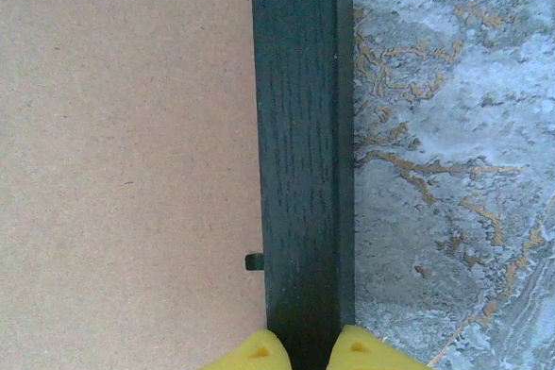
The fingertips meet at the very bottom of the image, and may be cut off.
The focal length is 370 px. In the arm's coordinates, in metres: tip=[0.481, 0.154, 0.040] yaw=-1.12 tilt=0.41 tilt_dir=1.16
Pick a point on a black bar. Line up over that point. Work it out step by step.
Black bar: pixel (303, 23)
Where the gripper would land: (326, 317)
Error right in the image: about 0.000 m
Error up in the image: about 0.079 m
Image right, in the arm's axes = (cos(yaw), sin(yaw)) = (cos(-1.12), sin(-1.12)) = (0.436, -0.900)
Image up, in the arm's axes = (-sin(yaw), cos(yaw)) = (0.900, 0.436)
Move = error right * image right + error up * image up = 0.000 * (0.436, -0.900) + 0.079 * (0.900, 0.436) = (0.071, 0.034) m
New position = tip + move = (0.481, 0.154) + (0.071, 0.034) = (0.552, 0.188) m
Distance to move = sqrt(0.071^2 + 0.034^2) = 0.079 m
Already lined up (within 0.02 m)? 0.079 >= 0.02, so no
